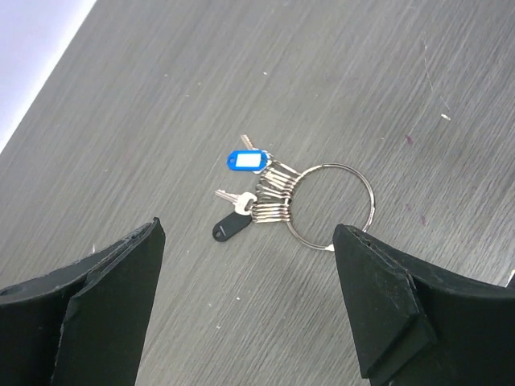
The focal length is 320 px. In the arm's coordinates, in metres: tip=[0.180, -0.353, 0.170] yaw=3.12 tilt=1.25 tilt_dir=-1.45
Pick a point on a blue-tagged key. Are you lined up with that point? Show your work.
Blue-tagged key: at (240, 160)
Going straight down, the gripper lands at: (321, 267)
Gap right in the image ≈ -0.078 m
Gap up in the image ≈ 0.117 m
Image right, in the arm's axes = (cos(yaw), sin(yaw)) = (cos(3.12), sin(3.12)) = (-1.000, 0.022)
Image up, in the arm's axes = (-sin(yaw), cos(yaw)) = (-0.022, -1.000)
Move = gap right * image right + gap up * image up = -0.078 * (-1.000, 0.022) + 0.117 * (-0.022, -1.000) = (0.075, -0.119) m
Target = tip + move = (0.180, -0.353) + (0.075, -0.119) = (0.255, -0.472) m
Distance to move = sqrt(0.075^2 + (-0.119)^2) = 0.141 m
Lined up (within 0.02 m)? 0.141 >= 0.02, so no
